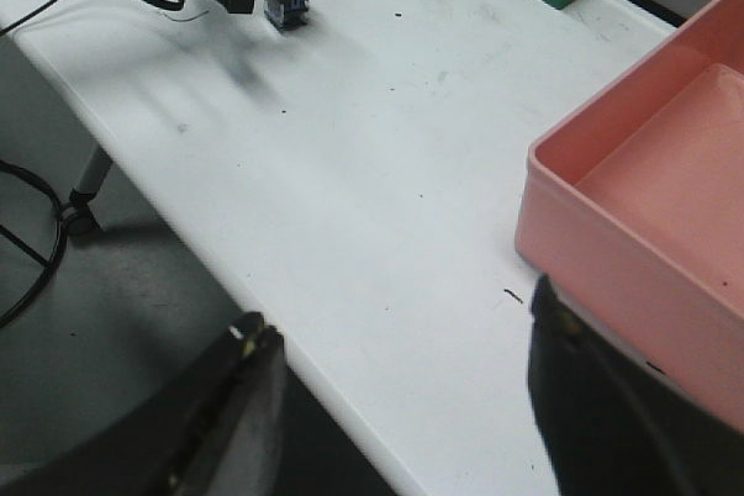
jaw tips to the pink rectangular plastic tray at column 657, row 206 forward along the gripper's axis - 12.9in
L/R offset from the gripper to the pink rectangular plastic tray - right: 7.6in
